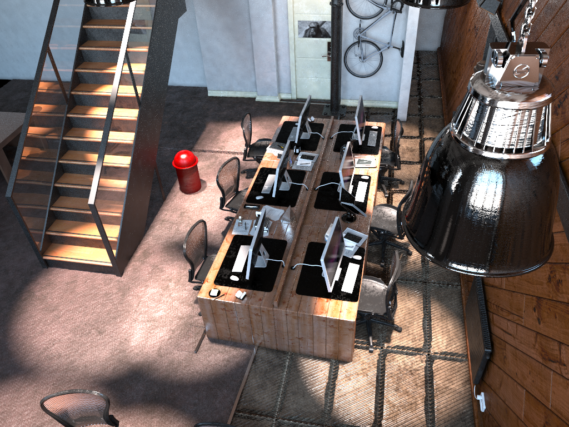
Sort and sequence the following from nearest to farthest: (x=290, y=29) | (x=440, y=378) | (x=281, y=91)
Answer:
1. (x=440, y=378)
2. (x=290, y=29)
3. (x=281, y=91)

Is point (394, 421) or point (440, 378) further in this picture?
point (440, 378)

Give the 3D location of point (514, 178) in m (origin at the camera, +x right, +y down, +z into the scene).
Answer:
(0.58, -0.09, 1.23)

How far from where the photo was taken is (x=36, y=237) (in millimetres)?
6710

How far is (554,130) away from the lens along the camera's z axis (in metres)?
3.56

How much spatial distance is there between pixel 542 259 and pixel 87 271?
651cm

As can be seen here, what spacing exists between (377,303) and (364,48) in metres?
5.67

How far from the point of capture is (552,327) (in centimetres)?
327

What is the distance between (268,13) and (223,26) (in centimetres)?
103

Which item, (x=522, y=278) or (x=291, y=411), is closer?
(x=522, y=278)

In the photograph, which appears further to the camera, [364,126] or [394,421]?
[364,126]

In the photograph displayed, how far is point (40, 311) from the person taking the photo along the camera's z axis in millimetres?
6351

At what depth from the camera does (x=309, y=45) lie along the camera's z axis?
973 centimetres

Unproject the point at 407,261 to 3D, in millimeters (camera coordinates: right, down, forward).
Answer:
(1669, 647, 6714)

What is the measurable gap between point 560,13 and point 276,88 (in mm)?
7097

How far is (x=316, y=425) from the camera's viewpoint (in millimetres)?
5019

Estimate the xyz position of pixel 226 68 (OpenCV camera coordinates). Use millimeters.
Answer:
(-1223, -3061, 10380)

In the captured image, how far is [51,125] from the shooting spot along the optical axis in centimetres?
683

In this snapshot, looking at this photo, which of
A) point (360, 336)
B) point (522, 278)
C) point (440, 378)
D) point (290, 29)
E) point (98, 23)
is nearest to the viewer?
point (522, 278)

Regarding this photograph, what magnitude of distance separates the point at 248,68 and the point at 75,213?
5029 millimetres

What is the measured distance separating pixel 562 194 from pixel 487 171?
2313 mm

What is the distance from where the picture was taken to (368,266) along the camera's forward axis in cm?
668

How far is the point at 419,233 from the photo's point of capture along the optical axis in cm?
145
